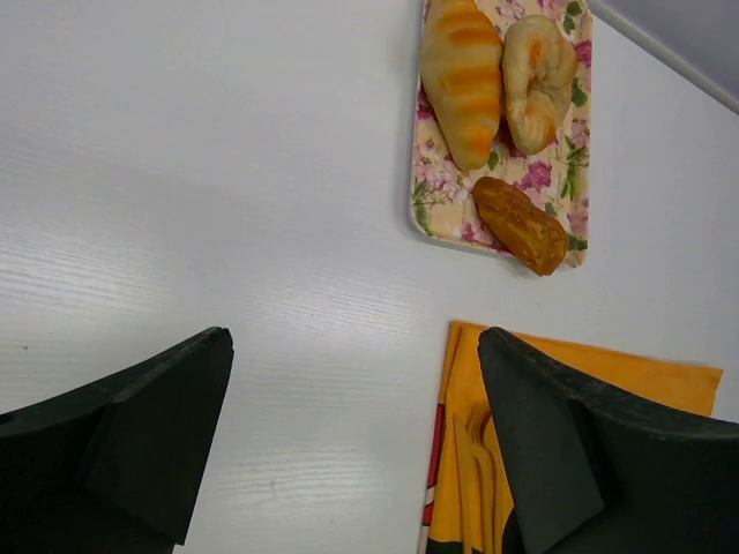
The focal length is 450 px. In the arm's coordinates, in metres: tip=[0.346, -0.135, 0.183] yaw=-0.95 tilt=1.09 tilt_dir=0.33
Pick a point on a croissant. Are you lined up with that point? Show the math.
Croissant: pixel (460, 40)
Where the gripper would land, going straight down: (240, 337)
Gap right in the picture ≈ 0.142 m
Gap up in the picture ≈ 0.222 m
Picture right, in the arm's axes = (cos(yaw), sin(yaw)) = (cos(-0.95), sin(-0.95)) = (0.582, -0.813)
Picture up, in the arm's axes = (-sin(yaw), cos(yaw)) = (0.813, 0.582)
Move = gap right × picture right + gap up × picture up = 0.142 × (0.582, -0.813) + 0.222 × (0.813, 0.582) = (0.263, 0.014) m
New position = tip + move = (0.346, -0.135) + (0.263, 0.014) = (0.609, -0.121) m
Distance to move = √(0.263² + 0.014²) = 0.263 m
Lined up (within 0.02 m)? 0.263 ≥ 0.02, so no
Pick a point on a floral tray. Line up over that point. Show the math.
Floral tray: pixel (552, 176)
Where the gripper would land, going straight down: (240, 337)
Gap right in the picture ≈ 0.299 m
Gap up in the picture ≈ 0.160 m
Picture right, in the arm's axes = (cos(yaw), sin(yaw)) = (cos(-0.95), sin(-0.95)) = (0.582, -0.813)
Picture up, in the arm's axes = (-sin(yaw), cos(yaw)) = (0.813, 0.582)
Move = gap right × picture right + gap up × picture up = 0.299 × (0.582, -0.813) + 0.160 × (0.813, 0.582) = (0.304, -0.150) m
New position = tip + move = (0.346, -0.135) + (0.304, -0.150) = (0.650, -0.285) m
Distance to move = √(0.304² + (-0.150)²) = 0.339 m
Lined up before the move (within 0.02 m)? 0.339 ≥ 0.02, so no
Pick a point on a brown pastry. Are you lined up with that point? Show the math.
Brown pastry: pixel (524, 227)
Where the gripper would land, going straight down: (240, 337)
Gap right in the picture ≈ 0.226 m
Gap up in the picture ≈ 0.092 m
Picture right, in the arm's axes = (cos(yaw), sin(yaw)) = (cos(-0.95), sin(-0.95)) = (0.582, -0.813)
Picture up, in the arm's axes = (-sin(yaw), cos(yaw)) = (0.813, 0.582)
Move = gap right × picture right + gap up × picture up = 0.226 × (0.582, -0.813) + 0.092 × (0.813, 0.582) = (0.206, -0.130) m
New position = tip + move = (0.346, -0.135) + (0.206, -0.130) = (0.552, -0.265) m
Distance to move = √(0.206² + (-0.130)²) = 0.244 m
Lined up (within 0.02 m)? 0.244 ≥ 0.02, so no
